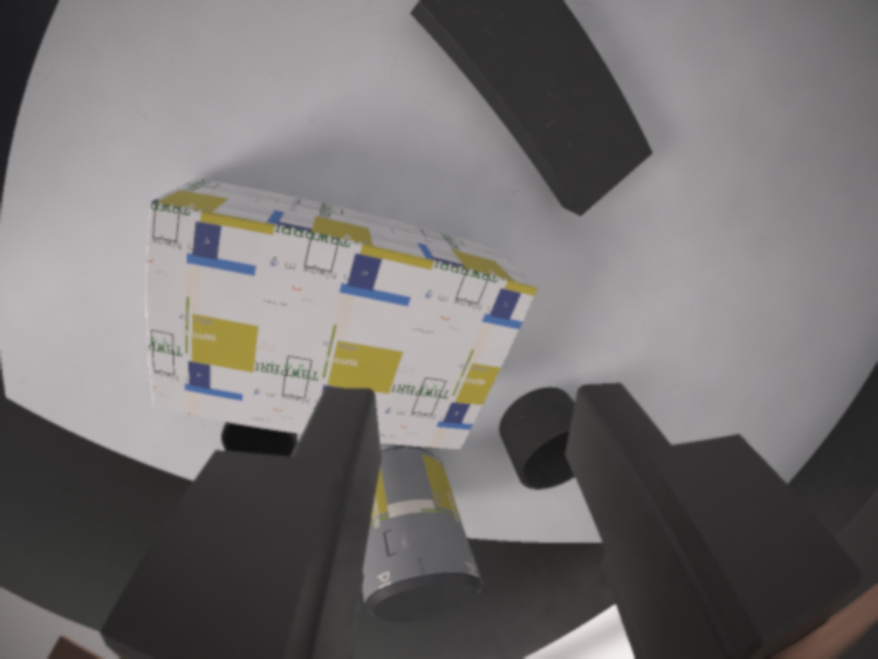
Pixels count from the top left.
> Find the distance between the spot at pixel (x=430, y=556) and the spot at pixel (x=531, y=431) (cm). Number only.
10.5
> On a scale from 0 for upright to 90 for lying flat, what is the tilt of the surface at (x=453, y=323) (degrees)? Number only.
90
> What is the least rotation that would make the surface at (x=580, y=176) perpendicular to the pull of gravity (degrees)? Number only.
0
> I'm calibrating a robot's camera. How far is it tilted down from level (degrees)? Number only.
57
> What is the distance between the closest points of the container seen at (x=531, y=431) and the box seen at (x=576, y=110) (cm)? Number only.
13.1
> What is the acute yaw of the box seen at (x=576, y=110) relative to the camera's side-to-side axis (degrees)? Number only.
50
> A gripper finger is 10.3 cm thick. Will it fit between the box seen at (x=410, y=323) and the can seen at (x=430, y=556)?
No
